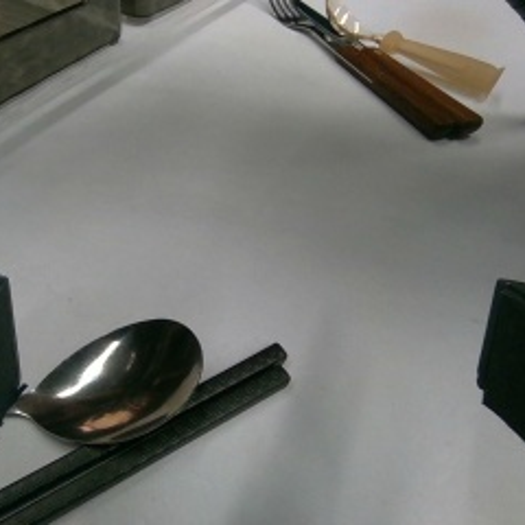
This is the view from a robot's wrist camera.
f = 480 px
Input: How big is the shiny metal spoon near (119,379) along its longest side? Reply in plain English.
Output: The physical length of the shiny metal spoon near (119,379) comes to roughly 0.050 meters.
